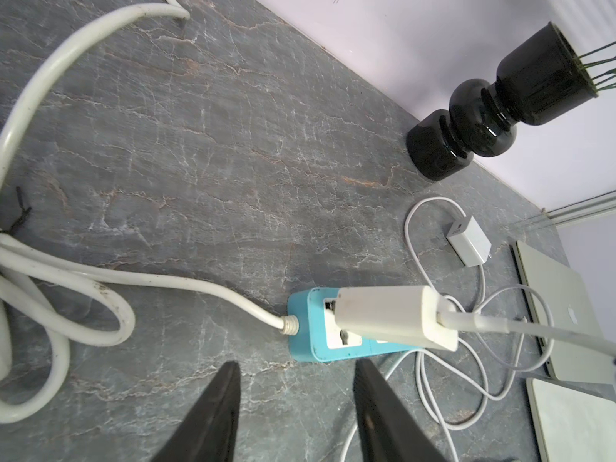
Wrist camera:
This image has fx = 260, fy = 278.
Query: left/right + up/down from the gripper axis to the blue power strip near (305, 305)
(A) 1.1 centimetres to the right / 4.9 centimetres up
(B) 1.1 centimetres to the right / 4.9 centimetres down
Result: B
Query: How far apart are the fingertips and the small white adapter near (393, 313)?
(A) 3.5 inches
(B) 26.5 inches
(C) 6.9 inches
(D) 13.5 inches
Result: A
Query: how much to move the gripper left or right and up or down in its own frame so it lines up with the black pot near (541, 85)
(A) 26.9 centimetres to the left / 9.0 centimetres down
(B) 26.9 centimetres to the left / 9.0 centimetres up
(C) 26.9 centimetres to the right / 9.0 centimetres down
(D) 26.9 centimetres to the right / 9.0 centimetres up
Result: D
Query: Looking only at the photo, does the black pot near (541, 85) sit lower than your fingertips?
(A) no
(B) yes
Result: A
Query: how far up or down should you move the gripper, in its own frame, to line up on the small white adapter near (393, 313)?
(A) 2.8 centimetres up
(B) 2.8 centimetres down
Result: B
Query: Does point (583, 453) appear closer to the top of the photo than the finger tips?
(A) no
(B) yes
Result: A
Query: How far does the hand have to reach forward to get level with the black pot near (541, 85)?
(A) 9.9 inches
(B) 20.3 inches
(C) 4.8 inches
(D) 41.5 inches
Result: A
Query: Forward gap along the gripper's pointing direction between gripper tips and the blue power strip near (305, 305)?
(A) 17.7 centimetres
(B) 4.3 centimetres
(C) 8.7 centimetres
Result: C
